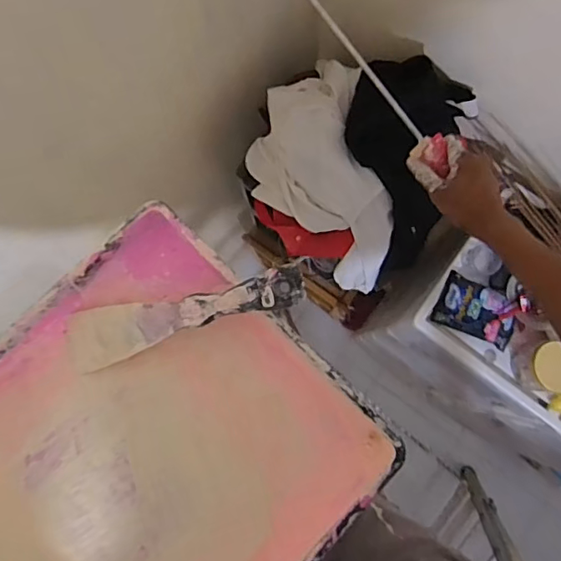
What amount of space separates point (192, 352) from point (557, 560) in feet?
7.008

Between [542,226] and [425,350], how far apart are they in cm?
45.4

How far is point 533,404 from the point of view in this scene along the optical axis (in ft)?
3.432

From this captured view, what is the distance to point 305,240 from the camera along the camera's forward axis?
106.9cm

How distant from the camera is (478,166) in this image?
1.788 ft

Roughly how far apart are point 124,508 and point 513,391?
850 millimetres

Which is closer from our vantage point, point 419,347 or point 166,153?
point 166,153

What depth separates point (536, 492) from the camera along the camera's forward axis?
80.05 inches

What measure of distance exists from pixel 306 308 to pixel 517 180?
1.231 meters

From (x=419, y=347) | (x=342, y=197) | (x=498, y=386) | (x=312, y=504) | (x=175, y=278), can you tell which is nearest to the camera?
(x=312, y=504)

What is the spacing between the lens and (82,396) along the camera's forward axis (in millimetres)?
443

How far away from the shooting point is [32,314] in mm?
422

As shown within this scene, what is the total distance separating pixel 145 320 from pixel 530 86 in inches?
33.35

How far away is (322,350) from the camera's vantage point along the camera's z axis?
7.210 feet

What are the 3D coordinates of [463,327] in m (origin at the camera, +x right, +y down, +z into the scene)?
(0.361, 0.091, 1.031)

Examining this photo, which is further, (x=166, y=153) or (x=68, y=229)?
(x=166, y=153)

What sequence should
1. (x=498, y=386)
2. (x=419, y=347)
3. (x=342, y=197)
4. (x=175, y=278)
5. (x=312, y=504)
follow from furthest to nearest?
(x=419, y=347), (x=498, y=386), (x=342, y=197), (x=175, y=278), (x=312, y=504)

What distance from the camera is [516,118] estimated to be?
0.986 meters

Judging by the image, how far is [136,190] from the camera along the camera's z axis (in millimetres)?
1111

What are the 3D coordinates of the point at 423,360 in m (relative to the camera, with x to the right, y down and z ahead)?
(0.379, 0.207, 1.395)

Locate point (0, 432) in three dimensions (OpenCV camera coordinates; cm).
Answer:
(-22.6, 12.2, 45.2)

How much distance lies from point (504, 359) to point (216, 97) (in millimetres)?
811

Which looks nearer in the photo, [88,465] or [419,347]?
[88,465]
